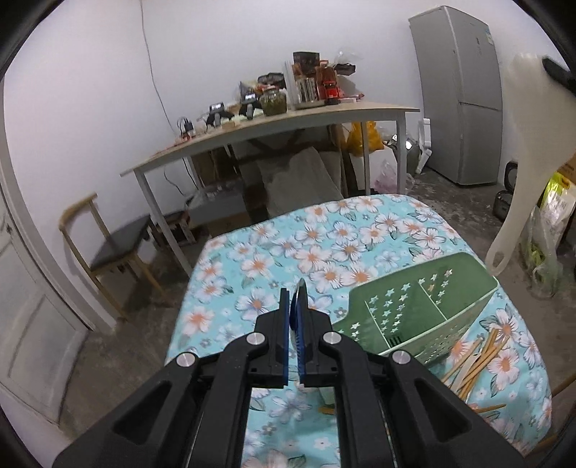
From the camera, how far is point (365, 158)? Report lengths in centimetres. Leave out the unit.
123.9
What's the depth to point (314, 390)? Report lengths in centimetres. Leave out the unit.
22.3
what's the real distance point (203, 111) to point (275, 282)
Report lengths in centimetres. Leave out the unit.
197.6
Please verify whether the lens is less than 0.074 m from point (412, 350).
no
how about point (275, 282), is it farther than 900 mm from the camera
no
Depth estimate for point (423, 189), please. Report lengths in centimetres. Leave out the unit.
152.9
